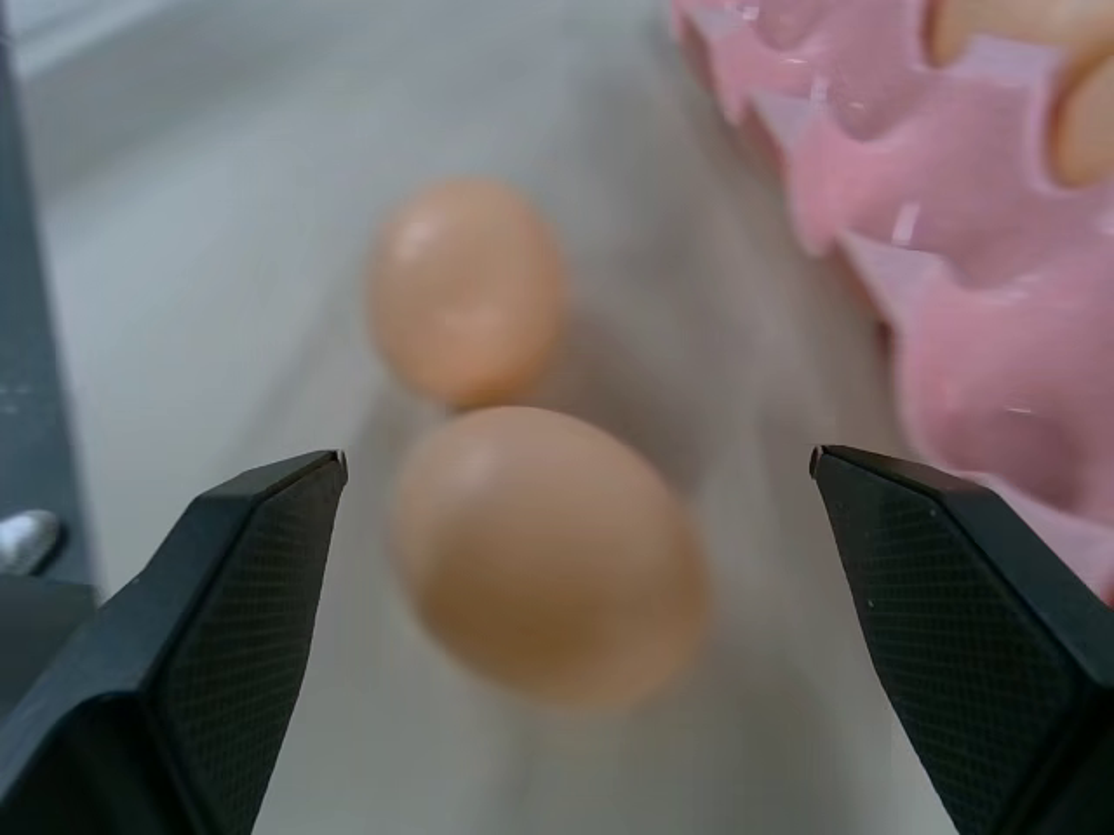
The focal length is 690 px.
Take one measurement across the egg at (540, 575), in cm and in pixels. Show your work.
Real span ≈ 4.2 cm
Endpoints: (491, 680), (607, 433)
Span in the image = sqrt((607 - 491)^2 + (680 - 433)^2) = 273 px
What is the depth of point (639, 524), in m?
0.100
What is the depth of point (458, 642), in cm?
9.8
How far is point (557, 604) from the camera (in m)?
0.093
